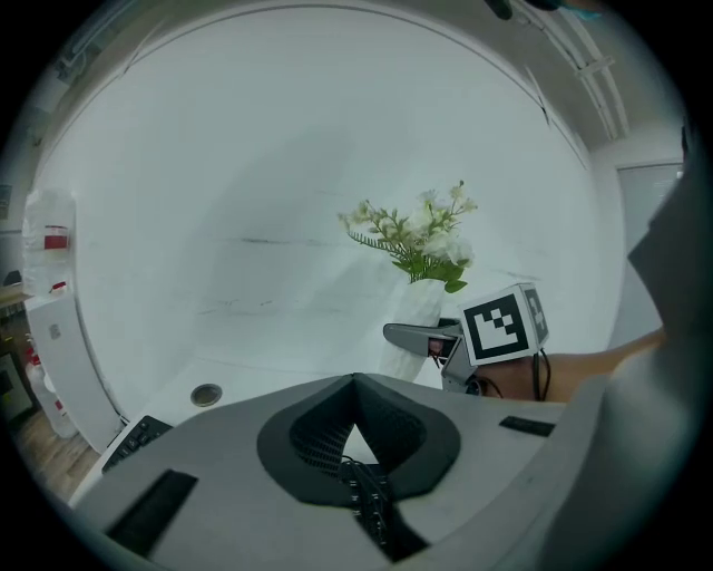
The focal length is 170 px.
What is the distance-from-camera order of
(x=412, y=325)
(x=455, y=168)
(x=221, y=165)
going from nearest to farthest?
(x=412, y=325)
(x=221, y=165)
(x=455, y=168)

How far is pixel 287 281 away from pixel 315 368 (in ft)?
0.726

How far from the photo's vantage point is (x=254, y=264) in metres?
0.338

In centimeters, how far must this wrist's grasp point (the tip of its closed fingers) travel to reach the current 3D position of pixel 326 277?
28.2

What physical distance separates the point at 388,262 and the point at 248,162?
41.8 centimetres

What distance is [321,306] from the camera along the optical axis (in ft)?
1.228

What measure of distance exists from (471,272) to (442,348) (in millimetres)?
375

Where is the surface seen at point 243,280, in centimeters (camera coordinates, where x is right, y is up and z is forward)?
(-25.6, 1.0, 33.6)

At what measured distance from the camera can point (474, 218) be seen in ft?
1.422

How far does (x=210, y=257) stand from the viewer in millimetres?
315

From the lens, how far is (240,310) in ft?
1.112

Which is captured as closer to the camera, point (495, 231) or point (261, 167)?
point (261, 167)

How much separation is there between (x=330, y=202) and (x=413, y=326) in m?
0.312

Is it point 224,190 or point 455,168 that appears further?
point 455,168

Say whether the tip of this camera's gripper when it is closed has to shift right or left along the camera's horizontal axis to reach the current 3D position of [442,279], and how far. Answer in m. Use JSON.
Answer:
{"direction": "right", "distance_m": 0.116}

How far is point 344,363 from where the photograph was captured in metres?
0.397

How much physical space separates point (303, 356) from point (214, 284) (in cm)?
27.1

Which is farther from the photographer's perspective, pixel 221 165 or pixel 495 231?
pixel 495 231

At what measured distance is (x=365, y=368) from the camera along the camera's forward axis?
408mm

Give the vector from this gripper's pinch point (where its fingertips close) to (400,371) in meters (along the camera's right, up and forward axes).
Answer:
(0.056, -0.077, 0.122)

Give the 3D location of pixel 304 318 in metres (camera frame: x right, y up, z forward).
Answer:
(-0.120, -0.076, 0.369)

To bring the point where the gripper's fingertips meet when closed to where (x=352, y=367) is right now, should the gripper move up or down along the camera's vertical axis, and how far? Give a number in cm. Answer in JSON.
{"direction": "down", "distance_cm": 15.7}

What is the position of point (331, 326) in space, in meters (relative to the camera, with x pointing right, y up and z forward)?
(-0.061, -0.097, 0.383)

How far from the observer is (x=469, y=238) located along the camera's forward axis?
43.7cm

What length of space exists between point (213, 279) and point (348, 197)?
36.8 centimetres

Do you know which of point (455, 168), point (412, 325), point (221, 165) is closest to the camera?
point (412, 325)

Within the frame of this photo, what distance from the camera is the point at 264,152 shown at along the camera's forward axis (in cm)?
31.0
